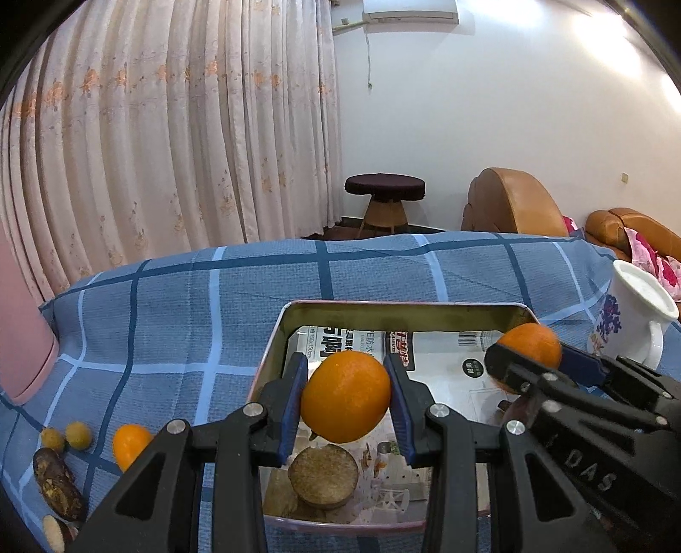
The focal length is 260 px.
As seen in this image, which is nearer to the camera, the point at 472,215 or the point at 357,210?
the point at 472,215

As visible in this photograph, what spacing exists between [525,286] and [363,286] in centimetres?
18.3

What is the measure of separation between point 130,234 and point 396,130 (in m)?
2.17

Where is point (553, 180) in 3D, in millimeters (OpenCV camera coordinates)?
(1925, -1028, 1643)

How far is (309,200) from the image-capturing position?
6.454 ft

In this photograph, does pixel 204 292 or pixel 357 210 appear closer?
pixel 204 292

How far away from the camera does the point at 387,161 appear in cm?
217.0

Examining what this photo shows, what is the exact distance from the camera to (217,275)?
0.23 meters

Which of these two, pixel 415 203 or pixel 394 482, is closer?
pixel 394 482

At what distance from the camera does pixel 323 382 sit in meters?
0.09

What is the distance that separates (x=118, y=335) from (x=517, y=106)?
2678 mm

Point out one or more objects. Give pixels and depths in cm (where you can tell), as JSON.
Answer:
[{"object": "metal tray", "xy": [277, 340], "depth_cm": 17.0}, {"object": "dark brown oblong fruit", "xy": [55, 485]}, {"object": "pink container", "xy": [21, 340]}, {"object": "small orange fruit", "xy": [127, 443]}, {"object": "blue checked cloth", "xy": [178, 306], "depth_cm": 21.8}, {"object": "round brown fruit", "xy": [323, 476], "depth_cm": 10.2}]

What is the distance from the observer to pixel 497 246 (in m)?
0.25

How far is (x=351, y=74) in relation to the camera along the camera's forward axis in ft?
5.73

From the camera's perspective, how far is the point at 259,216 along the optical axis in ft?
4.76

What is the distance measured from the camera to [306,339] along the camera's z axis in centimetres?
20.7

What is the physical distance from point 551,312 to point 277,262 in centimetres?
29.8

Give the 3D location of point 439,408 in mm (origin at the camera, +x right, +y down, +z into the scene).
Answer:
(32, 38, 77)
